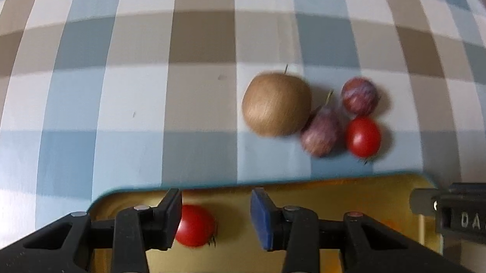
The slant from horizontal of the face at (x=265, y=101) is 34°.
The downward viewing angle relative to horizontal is 77°.
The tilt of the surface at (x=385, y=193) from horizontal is 8°.
